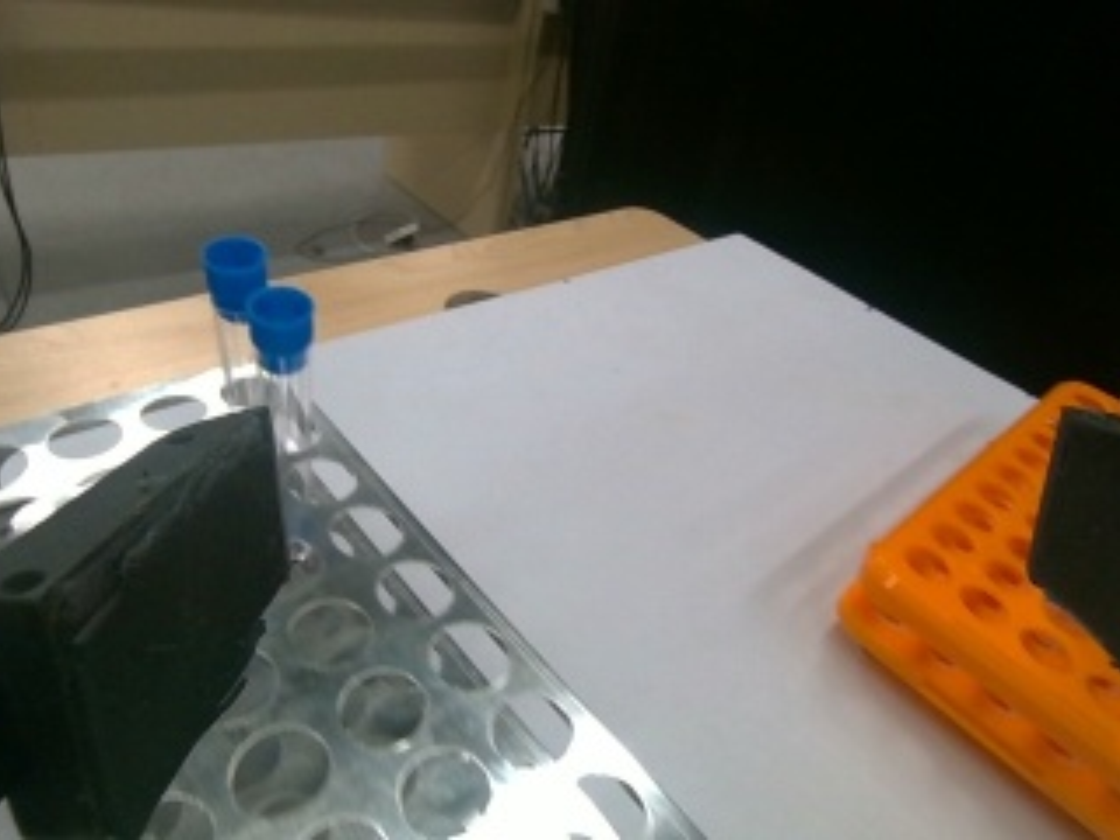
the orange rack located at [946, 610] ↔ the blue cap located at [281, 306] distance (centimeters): 23
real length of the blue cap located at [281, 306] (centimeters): 2
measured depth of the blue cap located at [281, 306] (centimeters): 19
